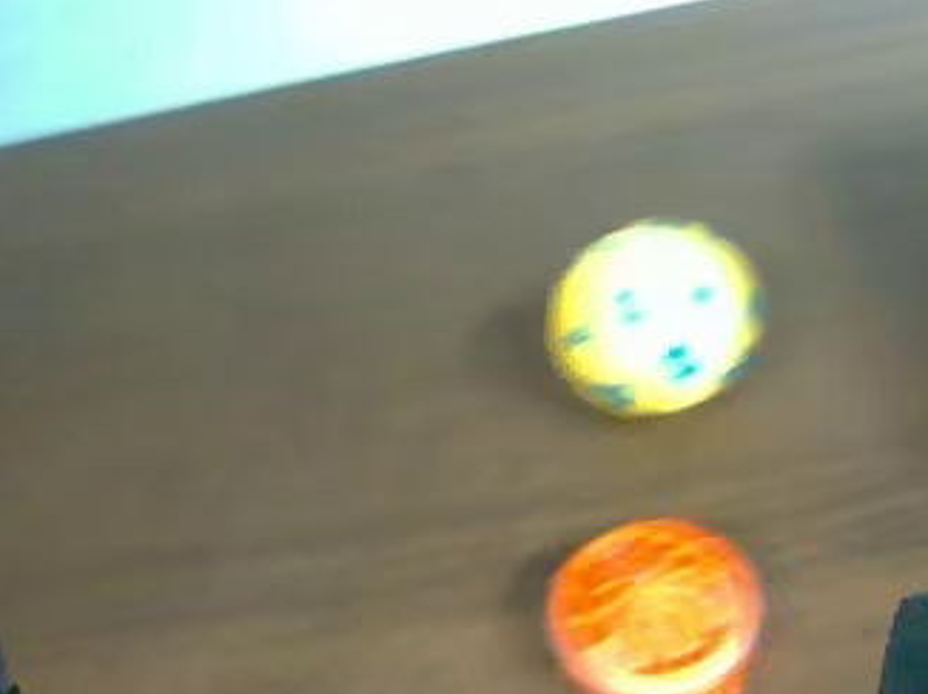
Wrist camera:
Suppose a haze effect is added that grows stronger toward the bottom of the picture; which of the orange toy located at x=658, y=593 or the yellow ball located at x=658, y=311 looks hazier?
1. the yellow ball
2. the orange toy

2

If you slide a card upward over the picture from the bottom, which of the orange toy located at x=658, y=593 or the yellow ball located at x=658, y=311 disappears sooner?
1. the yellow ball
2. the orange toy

2

